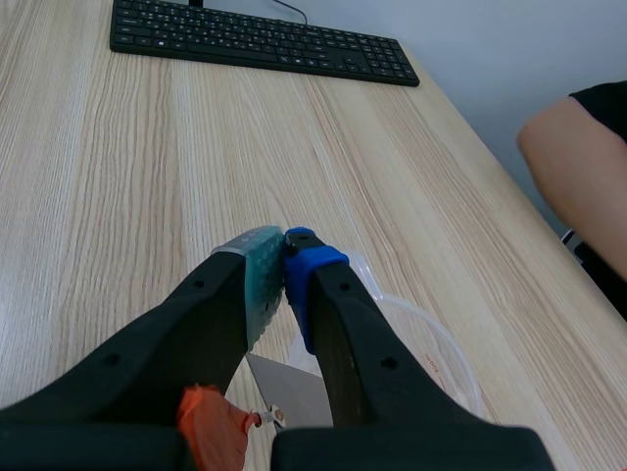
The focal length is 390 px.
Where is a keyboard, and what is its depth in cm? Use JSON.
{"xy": [147, 26], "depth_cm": 45.4}
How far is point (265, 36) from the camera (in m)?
0.516
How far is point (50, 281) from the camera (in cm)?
25.0
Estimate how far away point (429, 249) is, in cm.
36.0
